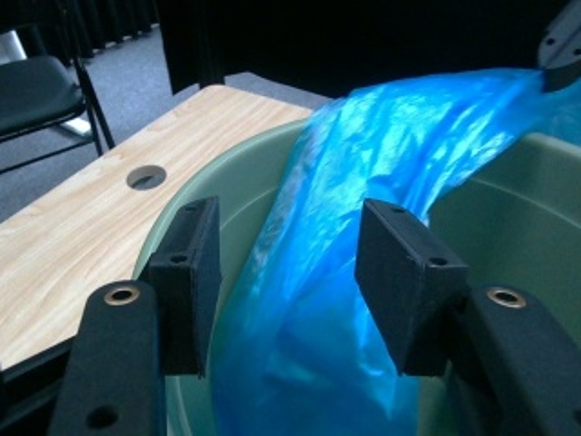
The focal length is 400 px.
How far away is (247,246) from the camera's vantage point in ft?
0.66

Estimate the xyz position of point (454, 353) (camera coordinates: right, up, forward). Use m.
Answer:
(0.029, -0.024, 0.073)

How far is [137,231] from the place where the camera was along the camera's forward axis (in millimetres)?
414

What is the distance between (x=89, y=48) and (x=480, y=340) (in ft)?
8.23

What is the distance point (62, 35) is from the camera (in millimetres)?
875

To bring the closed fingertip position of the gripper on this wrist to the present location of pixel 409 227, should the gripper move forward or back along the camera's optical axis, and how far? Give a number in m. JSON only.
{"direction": "back", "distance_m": 0.025}

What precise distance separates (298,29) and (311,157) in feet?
4.32

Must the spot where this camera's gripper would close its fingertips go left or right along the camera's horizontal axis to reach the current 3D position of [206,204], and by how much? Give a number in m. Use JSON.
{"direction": "left", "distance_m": 0.021}

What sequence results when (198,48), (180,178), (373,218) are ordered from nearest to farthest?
(373,218) → (180,178) → (198,48)

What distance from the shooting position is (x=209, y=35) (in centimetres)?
138.8

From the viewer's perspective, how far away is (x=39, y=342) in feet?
1.04

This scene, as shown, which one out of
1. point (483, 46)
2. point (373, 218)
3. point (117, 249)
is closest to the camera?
point (373, 218)

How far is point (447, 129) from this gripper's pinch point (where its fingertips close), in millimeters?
103

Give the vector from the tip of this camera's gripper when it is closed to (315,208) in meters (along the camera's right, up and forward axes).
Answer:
(0.011, 0.012, 0.048)

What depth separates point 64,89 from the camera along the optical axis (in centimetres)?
99.2

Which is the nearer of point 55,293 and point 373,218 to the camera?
point 373,218

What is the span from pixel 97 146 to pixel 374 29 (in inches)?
39.71

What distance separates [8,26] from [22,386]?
0.99m

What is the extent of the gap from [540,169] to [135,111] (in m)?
1.80

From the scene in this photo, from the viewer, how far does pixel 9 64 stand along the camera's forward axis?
1.10 metres

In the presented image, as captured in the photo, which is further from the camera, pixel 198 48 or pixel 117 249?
pixel 198 48

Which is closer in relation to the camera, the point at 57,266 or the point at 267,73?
the point at 57,266

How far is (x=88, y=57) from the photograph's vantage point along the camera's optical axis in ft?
6.88

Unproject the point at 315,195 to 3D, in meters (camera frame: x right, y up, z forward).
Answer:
(0.010, 0.009, 0.166)

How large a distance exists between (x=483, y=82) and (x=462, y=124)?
0.107 ft

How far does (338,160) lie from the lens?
17.4cm

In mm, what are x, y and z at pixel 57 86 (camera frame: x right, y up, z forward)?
(-630, 356, 1007)
